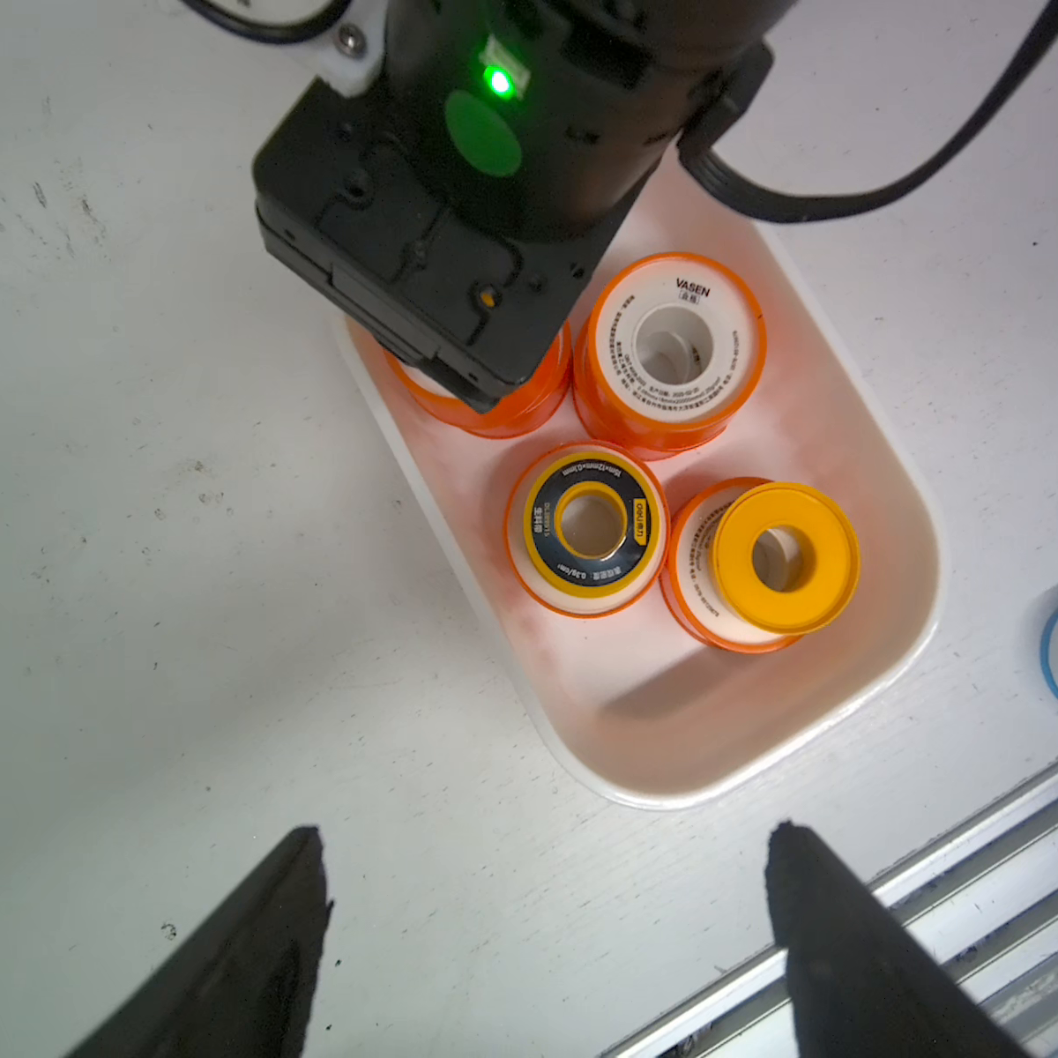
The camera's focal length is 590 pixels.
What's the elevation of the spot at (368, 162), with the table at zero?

about 15.7cm

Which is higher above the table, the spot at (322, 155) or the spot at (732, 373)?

the spot at (322, 155)

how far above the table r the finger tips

about 17.7cm

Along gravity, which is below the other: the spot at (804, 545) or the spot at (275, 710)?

the spot at (275, 710)

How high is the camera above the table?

about 27.7cm

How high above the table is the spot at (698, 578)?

about 2.7cm

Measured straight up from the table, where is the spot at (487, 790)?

about 0.0cm

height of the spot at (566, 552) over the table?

about 4.3cm

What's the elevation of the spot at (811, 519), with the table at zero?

about 4.4cm

